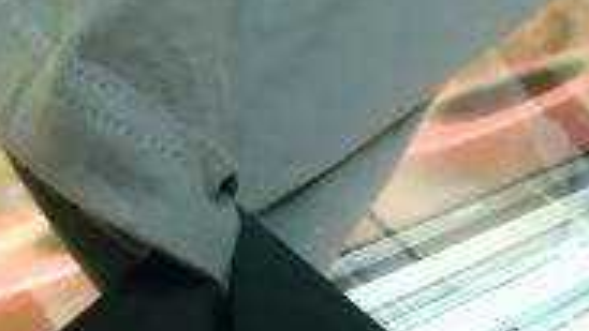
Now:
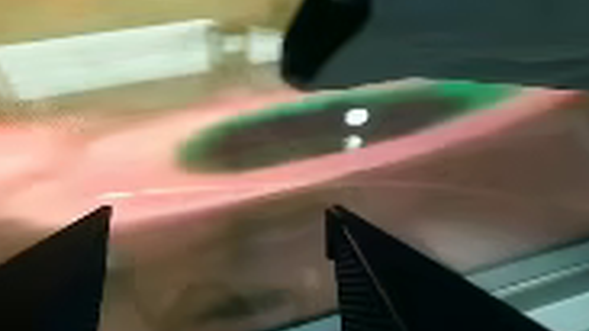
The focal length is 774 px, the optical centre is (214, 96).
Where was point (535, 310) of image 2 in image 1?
[383, 274]
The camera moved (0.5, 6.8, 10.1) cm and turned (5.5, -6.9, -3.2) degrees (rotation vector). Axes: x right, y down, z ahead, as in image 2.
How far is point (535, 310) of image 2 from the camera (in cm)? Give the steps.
Same point in image 1: (383, 274)
Lens distortion: small
Corrected for the turn = (383, 274) rotated by (-5.5, 6.9, 3.2) degrees = (477, 375)
Disparity in y = 375 − 310 = 65 px
Pixels from centre = 375 − 96 = 279 px
Depth = (focal length × move down − pixels from centre × move ahead) / disparity = (774 × 6.8 − 279 × 10.1) / 65 = (5263.2 − 2817.9) / 65 = 2445.3 / 65 = 37.6 cm
